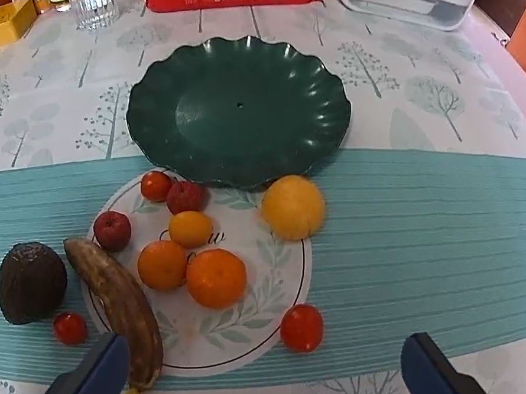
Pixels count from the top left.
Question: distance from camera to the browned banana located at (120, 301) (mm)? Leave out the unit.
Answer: 250

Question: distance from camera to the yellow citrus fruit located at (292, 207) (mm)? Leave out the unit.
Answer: 285

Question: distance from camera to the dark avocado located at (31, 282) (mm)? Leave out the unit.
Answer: 235

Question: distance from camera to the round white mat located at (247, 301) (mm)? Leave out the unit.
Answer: 292

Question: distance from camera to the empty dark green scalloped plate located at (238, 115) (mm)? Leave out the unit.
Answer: 380

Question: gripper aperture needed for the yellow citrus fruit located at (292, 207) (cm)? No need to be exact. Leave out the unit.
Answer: 5

